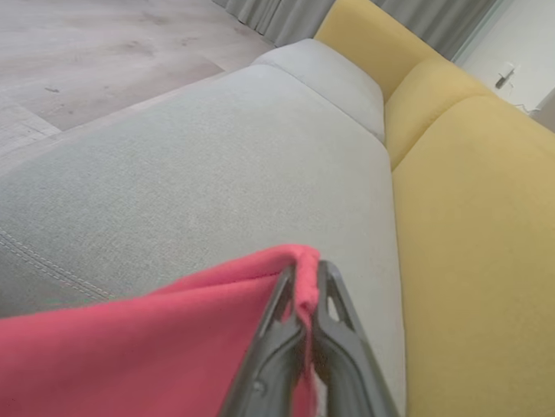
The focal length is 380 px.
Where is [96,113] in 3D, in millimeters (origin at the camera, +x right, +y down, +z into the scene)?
(-540, -284, 1198)

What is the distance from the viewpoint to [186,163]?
1.757 ft

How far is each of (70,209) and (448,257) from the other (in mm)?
573

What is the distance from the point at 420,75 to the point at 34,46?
164.3cm

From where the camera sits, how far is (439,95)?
1.364 metres

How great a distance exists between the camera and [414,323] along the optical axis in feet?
1.959

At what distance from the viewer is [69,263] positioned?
0.361m

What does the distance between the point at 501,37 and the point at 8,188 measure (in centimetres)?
257.9

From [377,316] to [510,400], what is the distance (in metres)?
0.190

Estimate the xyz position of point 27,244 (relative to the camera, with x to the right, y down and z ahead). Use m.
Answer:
(-0.231, 0.034, 0.360)

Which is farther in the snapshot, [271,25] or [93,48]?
[271,25]

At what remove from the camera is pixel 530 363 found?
369 mm

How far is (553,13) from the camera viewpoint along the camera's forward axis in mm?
1695

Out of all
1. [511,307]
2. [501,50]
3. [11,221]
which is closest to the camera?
[11,221]

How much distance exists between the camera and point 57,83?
47.79 inches

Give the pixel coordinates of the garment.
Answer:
[44,389]

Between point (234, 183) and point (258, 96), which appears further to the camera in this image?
point (258, 96)

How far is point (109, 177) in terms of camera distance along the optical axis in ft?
1.480
